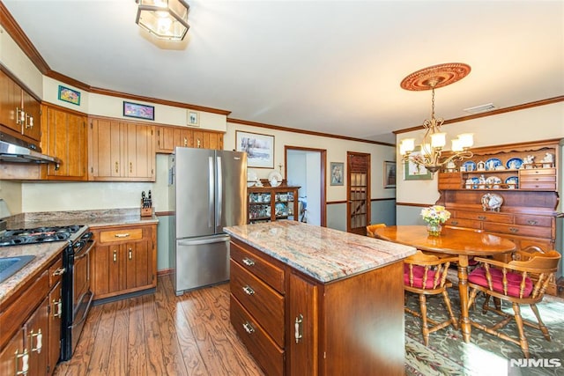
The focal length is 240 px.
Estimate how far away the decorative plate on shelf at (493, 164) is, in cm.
364.1
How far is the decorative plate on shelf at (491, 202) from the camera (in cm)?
352.1
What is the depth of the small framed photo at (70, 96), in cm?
261.9
